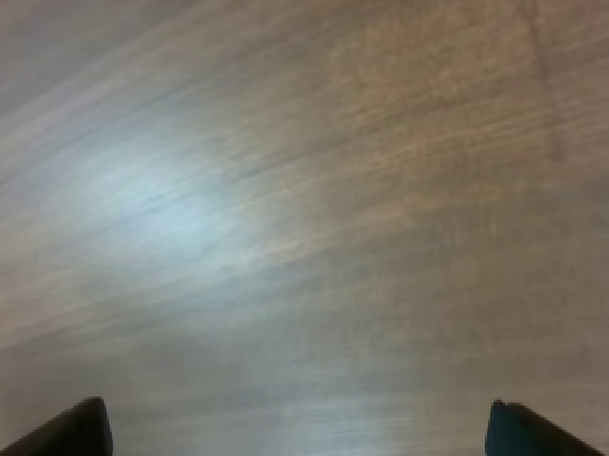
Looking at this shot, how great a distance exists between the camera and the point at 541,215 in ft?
0.740

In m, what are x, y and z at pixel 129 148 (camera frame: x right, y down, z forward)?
(-0.108, -0.049, 0.305)

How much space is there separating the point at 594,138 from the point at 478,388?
13.2 centimetres

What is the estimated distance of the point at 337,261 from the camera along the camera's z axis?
26.6 centimetres

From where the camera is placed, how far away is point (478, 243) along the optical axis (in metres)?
0.238

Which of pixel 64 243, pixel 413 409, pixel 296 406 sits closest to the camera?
pixel 413 409

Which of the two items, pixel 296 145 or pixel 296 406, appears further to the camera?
pixel 296 406

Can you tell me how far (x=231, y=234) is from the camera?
0.943 feet

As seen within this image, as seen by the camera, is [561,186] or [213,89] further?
[213,89]

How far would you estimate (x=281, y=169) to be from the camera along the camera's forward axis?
0.885ft

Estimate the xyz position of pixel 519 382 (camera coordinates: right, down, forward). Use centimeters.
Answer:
(10.7, 7.7, 23.9)

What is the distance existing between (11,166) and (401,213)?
10.80 inches

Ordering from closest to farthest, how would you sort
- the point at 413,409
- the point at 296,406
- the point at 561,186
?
1. the point at 561,186
2. the point at 413,409
3. the point at 296,406

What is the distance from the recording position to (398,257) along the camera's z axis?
25.3 cm

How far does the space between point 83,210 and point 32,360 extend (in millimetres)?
132

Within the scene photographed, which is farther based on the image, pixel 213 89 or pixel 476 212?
pixel 213 89

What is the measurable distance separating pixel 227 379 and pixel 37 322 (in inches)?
6.33

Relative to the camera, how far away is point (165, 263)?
0.308 metres

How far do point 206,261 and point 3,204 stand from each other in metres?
0.171

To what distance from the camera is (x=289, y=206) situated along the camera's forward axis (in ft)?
0.890

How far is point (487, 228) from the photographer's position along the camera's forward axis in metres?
0.235

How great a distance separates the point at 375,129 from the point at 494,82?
59 mm

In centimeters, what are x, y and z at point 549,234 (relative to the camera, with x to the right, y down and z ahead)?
(11.4, 0.3, 22.6)
